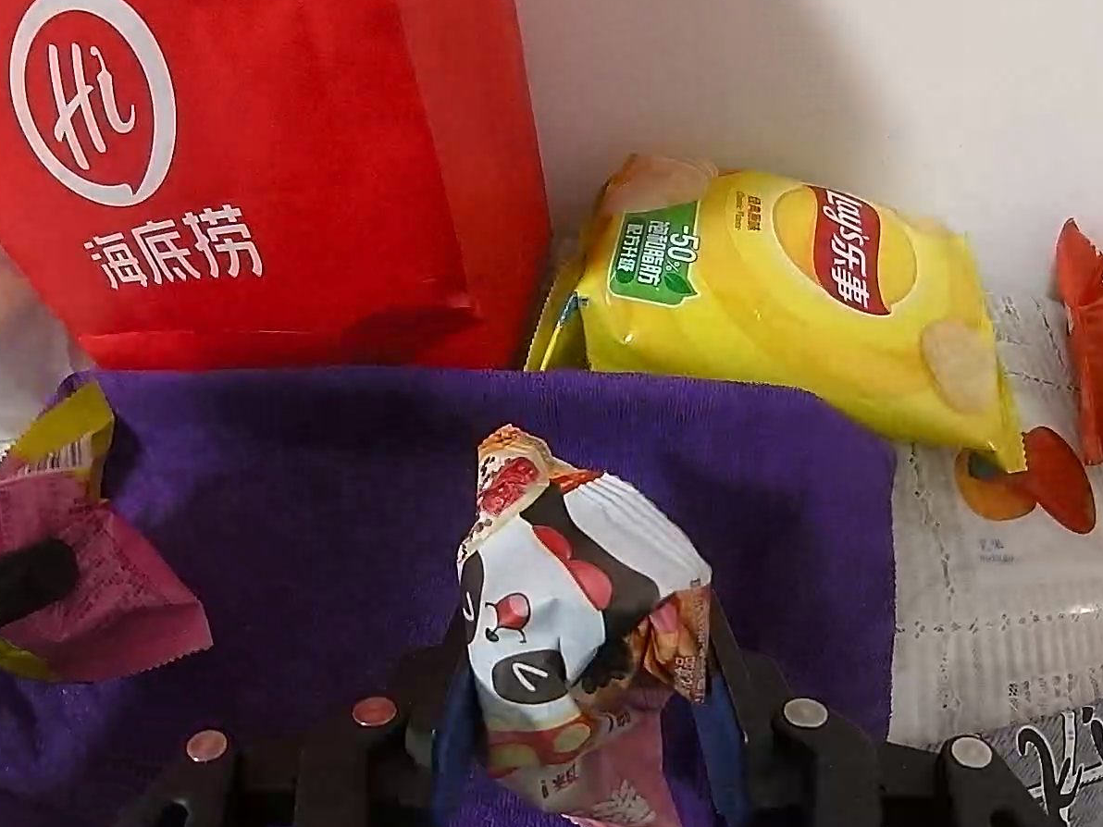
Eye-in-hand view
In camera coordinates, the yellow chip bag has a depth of 17.9 cm.
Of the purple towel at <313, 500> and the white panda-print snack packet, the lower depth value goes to the white panda-print snack packet.
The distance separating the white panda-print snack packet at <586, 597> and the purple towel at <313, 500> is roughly 14.0 cm.
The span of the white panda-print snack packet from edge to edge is 4.0 cm.
